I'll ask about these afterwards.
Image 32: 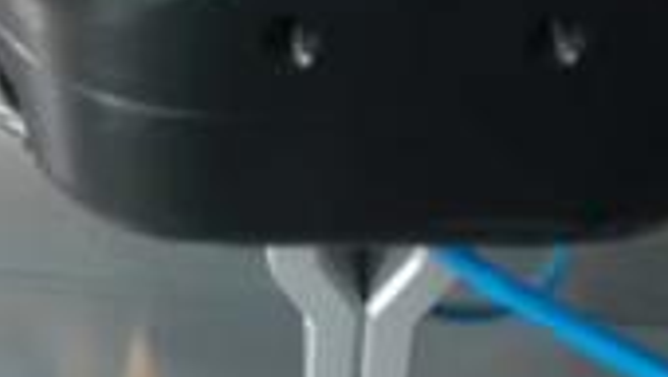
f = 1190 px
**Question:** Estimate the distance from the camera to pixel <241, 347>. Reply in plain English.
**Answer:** In camera coordinates, pixel <241, 347> has a depth of 31.8 cm.

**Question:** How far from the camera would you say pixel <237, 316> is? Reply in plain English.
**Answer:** The distance from the camera to pixel <237, 316> comes out to 32.9 cm.

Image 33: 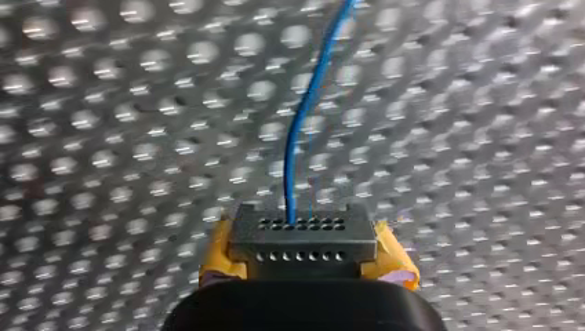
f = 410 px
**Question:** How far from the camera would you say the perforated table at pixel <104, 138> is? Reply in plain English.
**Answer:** From the lens, the perforated table at pixel <104, 138> is about 19.3 cm away.

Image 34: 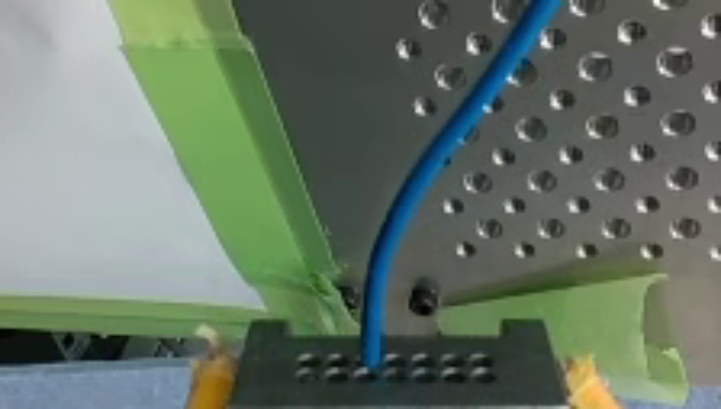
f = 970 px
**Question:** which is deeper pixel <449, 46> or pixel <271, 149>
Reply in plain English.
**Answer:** Of the pair pixel <449, 46> and pixel <271, 149>, the one farther out is pixel <271, 149>.

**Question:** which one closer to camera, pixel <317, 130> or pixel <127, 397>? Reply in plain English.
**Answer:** In the depth comparison of pixel <317, 130> and pixel <127, 397>, the closer one is pixel <317, 130>.

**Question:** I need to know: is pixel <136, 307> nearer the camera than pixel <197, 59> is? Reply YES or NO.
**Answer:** NO

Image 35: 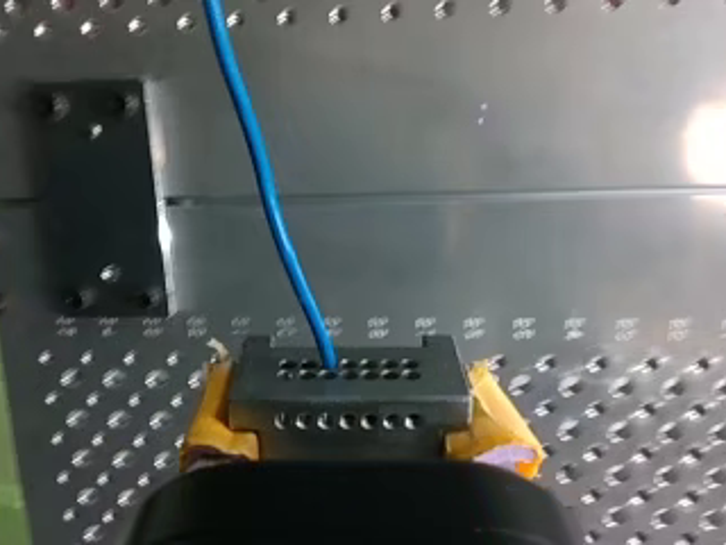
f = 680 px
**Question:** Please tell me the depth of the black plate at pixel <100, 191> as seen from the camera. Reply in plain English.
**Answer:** The estimated depth of the black plate at pixel <100, 191> from the camera is 28.2 cm.

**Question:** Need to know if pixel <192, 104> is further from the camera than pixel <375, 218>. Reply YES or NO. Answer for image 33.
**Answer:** NO

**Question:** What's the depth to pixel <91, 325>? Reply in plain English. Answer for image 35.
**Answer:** The camera depth at pixel <91, 325> is 30.0 cm.

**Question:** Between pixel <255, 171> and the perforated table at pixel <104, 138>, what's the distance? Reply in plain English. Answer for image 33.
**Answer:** The distance of pixel <255, 171> from the perforated table at pixel <104, 138> is about 7.2 cm.

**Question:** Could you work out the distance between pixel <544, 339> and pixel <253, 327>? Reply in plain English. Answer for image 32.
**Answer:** Pixel <544, 339> and pixel <253, 327> are 8.3 cm apart.

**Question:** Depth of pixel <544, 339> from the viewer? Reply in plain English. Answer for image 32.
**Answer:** The camera sees pixel <544, 339> at a depth of 34.1 cm.

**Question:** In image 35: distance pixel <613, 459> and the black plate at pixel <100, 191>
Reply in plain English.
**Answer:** The direct distance between pixel <613, 459> and the black plate at pixel <100, 191> works out to 24.3 cm.

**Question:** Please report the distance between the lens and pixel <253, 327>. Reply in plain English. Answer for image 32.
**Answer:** In camera coordinates, pixel <253, 327> has a depth of 32.5 cm.

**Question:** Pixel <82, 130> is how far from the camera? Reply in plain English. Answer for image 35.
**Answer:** Pixel <82, 130> has a depth from the camera of 27.6 cm.

